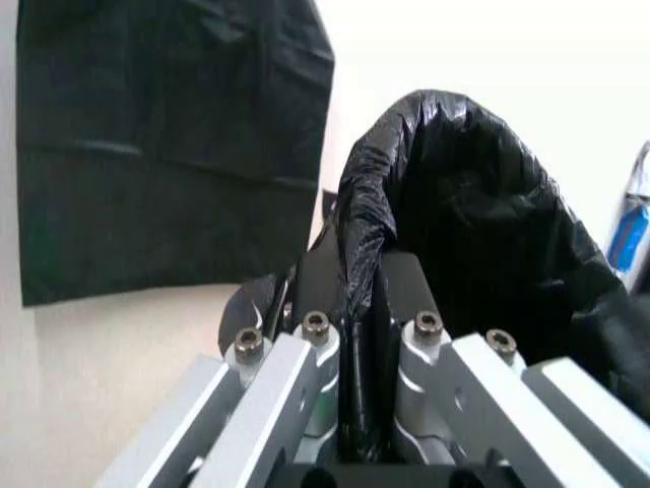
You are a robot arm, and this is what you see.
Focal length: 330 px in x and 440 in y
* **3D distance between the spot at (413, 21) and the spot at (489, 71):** 22 centimeters
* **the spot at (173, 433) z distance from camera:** 6 centimeters
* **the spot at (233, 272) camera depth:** 42 centimeters
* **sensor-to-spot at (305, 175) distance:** 43 centimeters
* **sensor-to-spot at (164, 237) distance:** 36 centimeters
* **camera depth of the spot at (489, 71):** 61 centimeters
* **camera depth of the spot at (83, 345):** 37 centimeters
